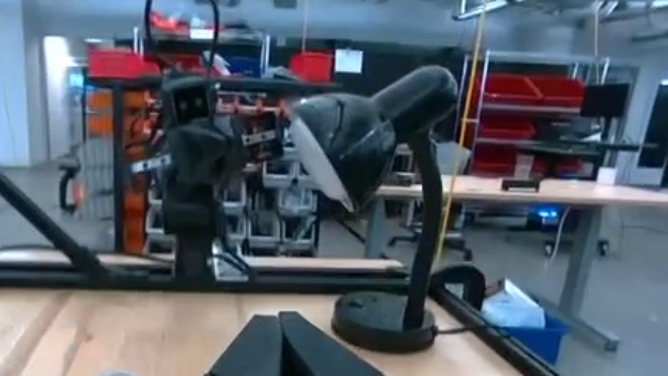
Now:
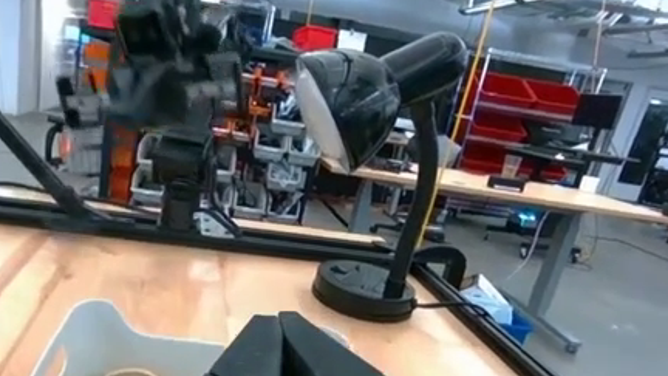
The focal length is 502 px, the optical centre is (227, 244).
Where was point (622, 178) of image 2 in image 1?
[641, 163]
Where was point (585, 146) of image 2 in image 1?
[598, 136]
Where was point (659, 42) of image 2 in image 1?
[660, 24]
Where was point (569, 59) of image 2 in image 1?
[570, 52]
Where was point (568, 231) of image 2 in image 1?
[591, 224]
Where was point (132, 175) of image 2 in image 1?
[145, 216]
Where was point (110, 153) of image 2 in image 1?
[122, 198]
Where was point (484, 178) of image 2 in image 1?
[498, 181]
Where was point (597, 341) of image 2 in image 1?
[637, 336]
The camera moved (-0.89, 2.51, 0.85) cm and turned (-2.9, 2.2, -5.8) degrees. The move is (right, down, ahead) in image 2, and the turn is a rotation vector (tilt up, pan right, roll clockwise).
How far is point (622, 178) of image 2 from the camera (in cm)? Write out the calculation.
In image 1: (641, 163)
Lens distortion: small
With the camera's turn undone = (641, 163) rotated by (2.9, -2.2, 5.8) degrees = (620, 180)
Shift in x = 620 − 622 = -2 px, too small to triangulate
Depth ≈ 482.0 cm
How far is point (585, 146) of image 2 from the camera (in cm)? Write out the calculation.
In image 1: (598, 136)
Lens distortion: small
With the camera's turn undone = (598, 136) rotated by (2.9, -2.2, 5.8) degrees = (583, 149)
Shift in y = 149 − 146 = 3 px, too small to triangulate
Depth ≈ 352.0 cm
